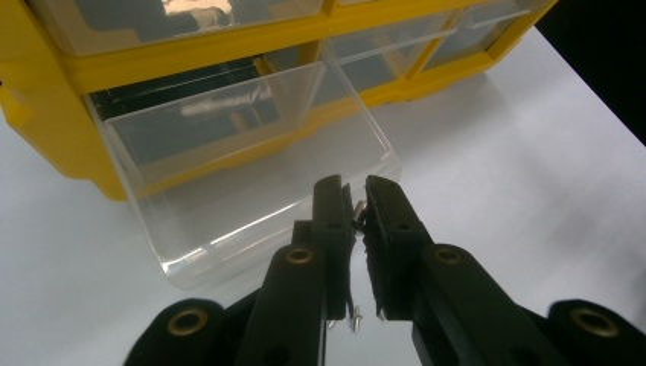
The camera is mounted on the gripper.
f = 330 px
Input: Could you estimate how far the spot at (442, 215) is from the camera?
Output: 11.3 in
Input: Could you estimate how far the spot at (75, 212) is from the camera?
Output: 8.3 in
Input: Could you estimate how far the spot at (453, 77) is from the camera?
Output: 12.9 in
Input: Could you estimate how far the spot at (189, 218) is from the camera?
Output: 9.0 in
Input: Could you estimate how far the spot at (483, 99) is from the camera?
Output: 14.0 in
